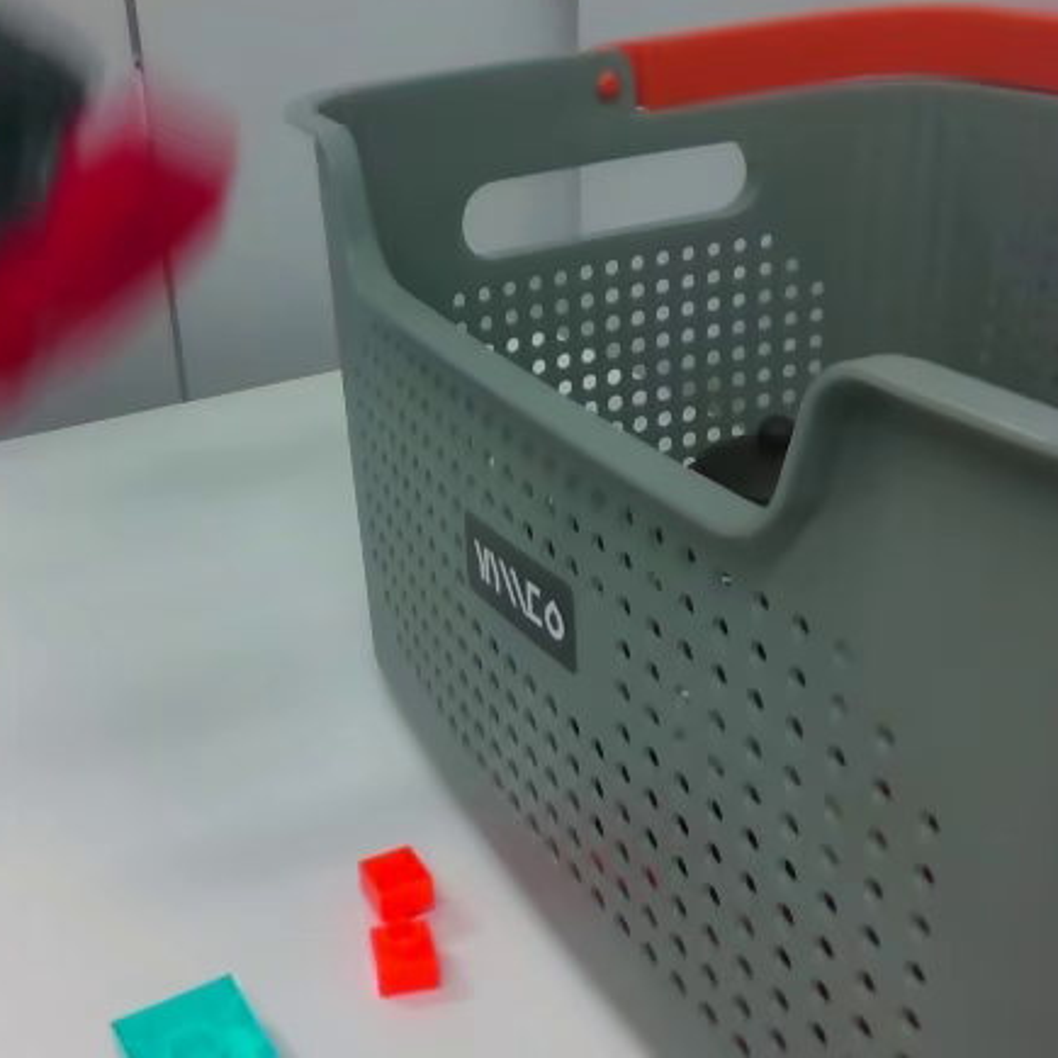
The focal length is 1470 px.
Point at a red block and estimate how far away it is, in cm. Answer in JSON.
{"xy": [402, 947], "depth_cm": 37.4}
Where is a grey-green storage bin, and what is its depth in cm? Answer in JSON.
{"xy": [808, 743], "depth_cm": 25.3}
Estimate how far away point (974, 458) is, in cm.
19.7
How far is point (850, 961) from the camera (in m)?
0.260
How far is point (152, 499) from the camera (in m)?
0.649
